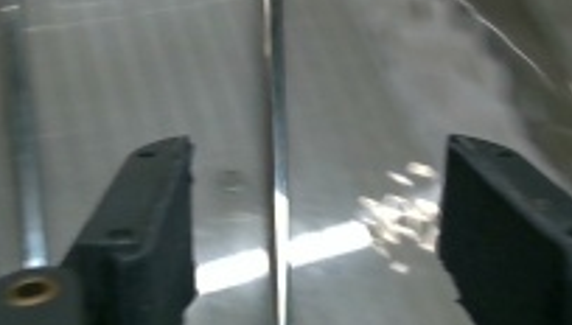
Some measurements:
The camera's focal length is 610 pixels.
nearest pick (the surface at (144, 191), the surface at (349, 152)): The surface at (144, 191).
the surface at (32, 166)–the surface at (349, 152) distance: 4.2 inches.
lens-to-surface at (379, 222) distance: 8.3 inches.
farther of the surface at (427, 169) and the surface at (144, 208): The surface at (427, 169).
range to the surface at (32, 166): 7.5 inches.
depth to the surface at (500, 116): 9.6 inches.
